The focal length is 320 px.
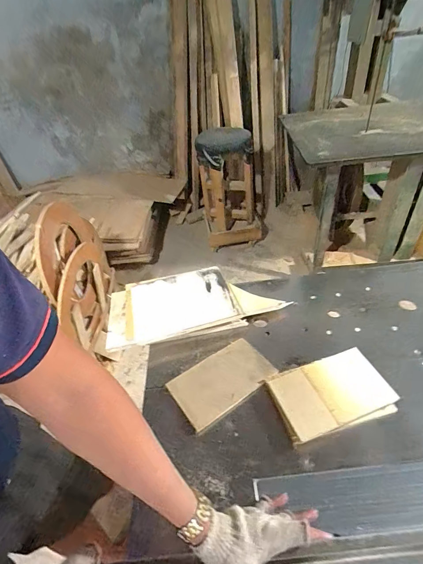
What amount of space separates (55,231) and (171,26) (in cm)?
192.2

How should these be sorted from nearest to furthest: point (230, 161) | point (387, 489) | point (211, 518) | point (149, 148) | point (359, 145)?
point (211, 518) → point (387, 489) → point (359, 145) → point (230, 161) → point (149, 148)

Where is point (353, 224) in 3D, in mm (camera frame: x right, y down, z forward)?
(854, -346, 1902)

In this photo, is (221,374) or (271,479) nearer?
(271,479)

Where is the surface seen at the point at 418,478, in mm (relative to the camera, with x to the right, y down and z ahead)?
(312, 295, 477)

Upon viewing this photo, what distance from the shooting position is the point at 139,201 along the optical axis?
84.33 inches

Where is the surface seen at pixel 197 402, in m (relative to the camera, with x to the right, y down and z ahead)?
(-0.026, 0.225, 0.593)

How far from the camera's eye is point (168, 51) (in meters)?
2.372

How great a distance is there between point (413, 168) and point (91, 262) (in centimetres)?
142.3

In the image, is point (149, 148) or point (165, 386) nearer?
point (165, 386)

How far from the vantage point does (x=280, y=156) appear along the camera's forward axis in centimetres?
212.2

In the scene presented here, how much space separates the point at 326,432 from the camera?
527 mm

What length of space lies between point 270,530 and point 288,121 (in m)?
1.799

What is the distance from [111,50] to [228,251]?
164.9 cm

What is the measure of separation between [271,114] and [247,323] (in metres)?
2.139

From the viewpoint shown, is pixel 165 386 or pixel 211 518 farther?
pixel 165 386

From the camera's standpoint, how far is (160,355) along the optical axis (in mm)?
713

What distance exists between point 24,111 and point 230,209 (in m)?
1.578

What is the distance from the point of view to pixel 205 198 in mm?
2117

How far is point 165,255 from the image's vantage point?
7.253 feet

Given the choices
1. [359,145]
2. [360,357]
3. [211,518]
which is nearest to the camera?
[211,518]

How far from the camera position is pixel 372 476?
19.04 inches

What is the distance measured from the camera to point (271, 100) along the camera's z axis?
2328 mm
